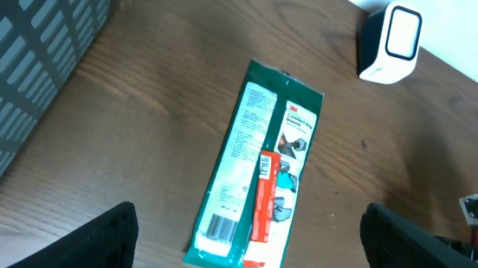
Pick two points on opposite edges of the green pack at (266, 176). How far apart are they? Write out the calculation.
True size ≈ 12.8 cm
Opposite edges: (216, 160), (298, 186)
Size in pixels = √((298 - 216)² + (186 - 160)²) = 86 px
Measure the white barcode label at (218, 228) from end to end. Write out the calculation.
True size ≈ 3.6 cm
Opposite edges: (208, 225), (234, 233)
Size in pixels = √((234 - 208)² + (233 - 225)²) = 27 px
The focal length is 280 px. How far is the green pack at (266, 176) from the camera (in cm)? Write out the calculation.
Depth = focal length × true size / size in pixels = 280 × 12.8 / 86 = 41.7 cm
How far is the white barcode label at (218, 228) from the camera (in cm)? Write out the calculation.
Depth = focal length × true size / size in pixels = 280 × 3.6 / 27 = 37.3 cm
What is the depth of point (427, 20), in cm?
54.3
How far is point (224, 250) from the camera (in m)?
0.362
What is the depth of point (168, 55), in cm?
39.7
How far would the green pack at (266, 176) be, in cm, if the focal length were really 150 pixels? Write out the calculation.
Depth = focal length × true size / size in pixels = 150 × 12.8 / 86 = 22.3 cm
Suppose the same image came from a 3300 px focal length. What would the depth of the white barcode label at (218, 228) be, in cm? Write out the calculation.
Depth = focal length × true size / size in pixels = 3300 × 3.6 / 27 = 440.0 cm
